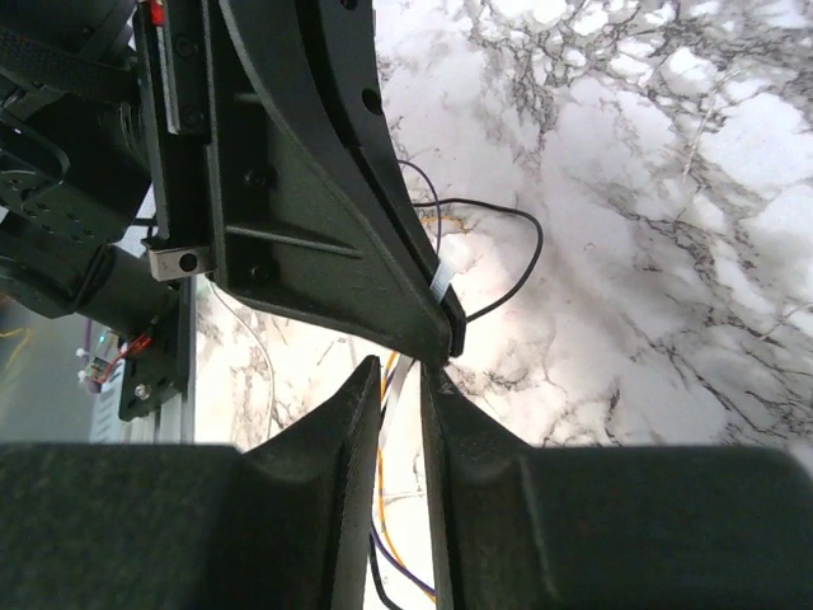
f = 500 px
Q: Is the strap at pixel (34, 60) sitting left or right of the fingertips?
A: left
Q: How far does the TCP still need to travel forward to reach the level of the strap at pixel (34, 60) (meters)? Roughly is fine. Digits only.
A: 0.06
